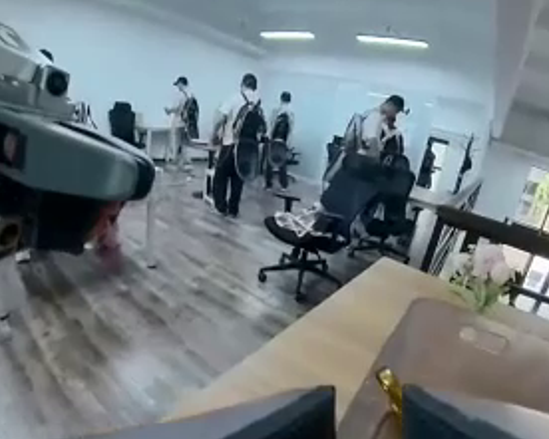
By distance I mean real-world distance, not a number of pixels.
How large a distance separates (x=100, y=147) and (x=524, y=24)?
6.971 feet

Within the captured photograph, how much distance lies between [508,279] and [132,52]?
633.5 centimetres

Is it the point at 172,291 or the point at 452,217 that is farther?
the point at 172,291

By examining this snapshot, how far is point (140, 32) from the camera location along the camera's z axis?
5.035 metres

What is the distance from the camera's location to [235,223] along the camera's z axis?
357.1 centimetres

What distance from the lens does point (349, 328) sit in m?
0.688

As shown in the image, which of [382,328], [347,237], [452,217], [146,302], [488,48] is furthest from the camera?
[488,48]

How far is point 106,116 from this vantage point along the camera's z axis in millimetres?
5203

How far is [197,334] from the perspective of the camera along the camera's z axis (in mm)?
1723

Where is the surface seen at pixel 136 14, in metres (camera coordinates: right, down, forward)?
(-2.606, -3.535, 4.866)

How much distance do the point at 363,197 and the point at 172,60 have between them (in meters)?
5.039

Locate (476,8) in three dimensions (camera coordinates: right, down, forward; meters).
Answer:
(2.742, -3.298, 3.319)

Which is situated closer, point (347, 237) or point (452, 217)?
point (452, 217)

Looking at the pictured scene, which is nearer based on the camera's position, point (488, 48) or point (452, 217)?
point (452, 217)

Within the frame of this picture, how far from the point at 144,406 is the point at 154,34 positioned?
19.567ft

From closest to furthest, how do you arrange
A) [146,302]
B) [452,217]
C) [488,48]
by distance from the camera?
[452,217] → [146,302] → [488,48]

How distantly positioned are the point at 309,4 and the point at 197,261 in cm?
516.4

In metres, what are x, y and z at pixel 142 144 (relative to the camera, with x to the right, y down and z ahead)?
(-2.499, -1.399, 5.696)

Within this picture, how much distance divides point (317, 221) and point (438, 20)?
178.24 inches

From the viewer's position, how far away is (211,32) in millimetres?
5526

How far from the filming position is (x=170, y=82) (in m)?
5.686

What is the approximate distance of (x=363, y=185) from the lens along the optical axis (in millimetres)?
2413

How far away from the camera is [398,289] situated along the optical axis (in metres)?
0.913
